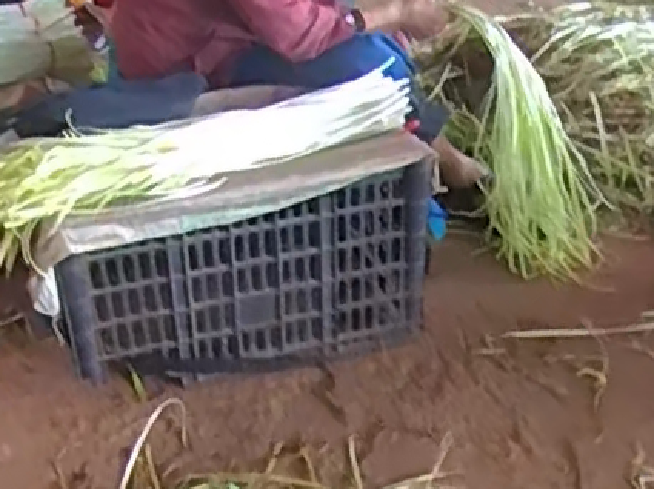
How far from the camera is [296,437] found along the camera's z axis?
1.157 m

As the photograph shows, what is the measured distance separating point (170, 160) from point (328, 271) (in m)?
0.266

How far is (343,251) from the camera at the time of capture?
123.4 cm

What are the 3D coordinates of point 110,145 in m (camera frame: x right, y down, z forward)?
(-0.269, -0.123, 1.126)

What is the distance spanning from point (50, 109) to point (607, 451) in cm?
81.9

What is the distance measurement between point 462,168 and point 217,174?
0.602 m

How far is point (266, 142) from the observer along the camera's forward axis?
4.015 feet

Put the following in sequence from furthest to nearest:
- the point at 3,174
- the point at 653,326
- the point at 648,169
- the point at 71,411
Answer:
the point at 648,169 → the point at 653,326 → the point at 71,411 → the point at 3,174

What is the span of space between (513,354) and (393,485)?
1.068 ft

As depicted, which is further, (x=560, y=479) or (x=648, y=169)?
(x=648, y=169)

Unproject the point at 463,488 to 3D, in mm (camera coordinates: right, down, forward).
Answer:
(165, 293, 1095)

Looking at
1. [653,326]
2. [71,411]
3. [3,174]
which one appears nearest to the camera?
[3,174]

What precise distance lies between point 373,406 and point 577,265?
0.516 m

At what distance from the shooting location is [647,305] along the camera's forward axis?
1.442 meters

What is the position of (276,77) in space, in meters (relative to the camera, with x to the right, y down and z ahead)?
(-0.080, -0.264, 1.437)

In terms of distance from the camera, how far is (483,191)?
1642 millimetres

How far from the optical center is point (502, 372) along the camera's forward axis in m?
1.282

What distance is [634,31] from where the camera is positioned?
6.630 ft

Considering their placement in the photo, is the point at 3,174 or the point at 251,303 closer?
the point at 3,174

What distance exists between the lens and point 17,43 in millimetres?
1669

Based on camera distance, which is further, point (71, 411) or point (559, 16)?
point (559, 16)

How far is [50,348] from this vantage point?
1.266 m

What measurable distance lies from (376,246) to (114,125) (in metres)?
0.384
